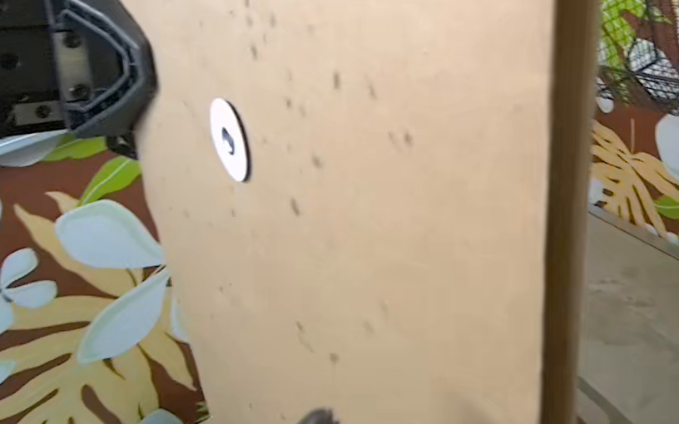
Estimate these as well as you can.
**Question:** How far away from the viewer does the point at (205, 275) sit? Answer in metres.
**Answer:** 0.280 metres.

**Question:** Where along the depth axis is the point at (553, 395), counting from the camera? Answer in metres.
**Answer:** 0.090 metres.

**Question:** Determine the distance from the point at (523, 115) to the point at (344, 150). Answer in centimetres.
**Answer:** 5.9 centimetres.

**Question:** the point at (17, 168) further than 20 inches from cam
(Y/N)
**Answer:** Y.

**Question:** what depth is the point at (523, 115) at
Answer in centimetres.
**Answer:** 7.2 centimetres.

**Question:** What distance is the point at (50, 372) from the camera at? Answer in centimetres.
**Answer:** 84.4 centimetres.

